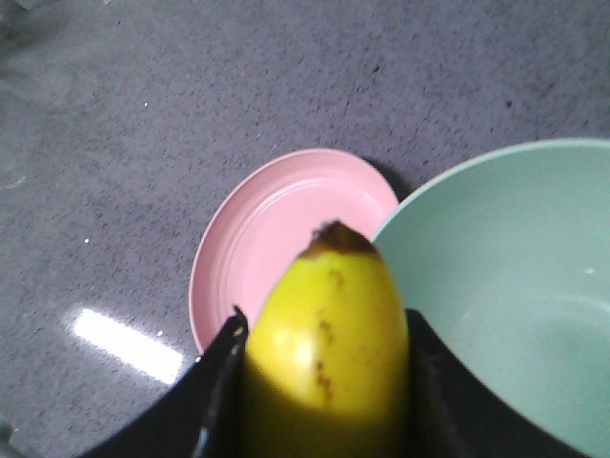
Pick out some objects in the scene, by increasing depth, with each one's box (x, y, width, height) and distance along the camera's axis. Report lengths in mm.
light green bowl: [375, 139, 235, 318]; 275 mm
pink plate: [190, 149, 207, 202]; 427 mm

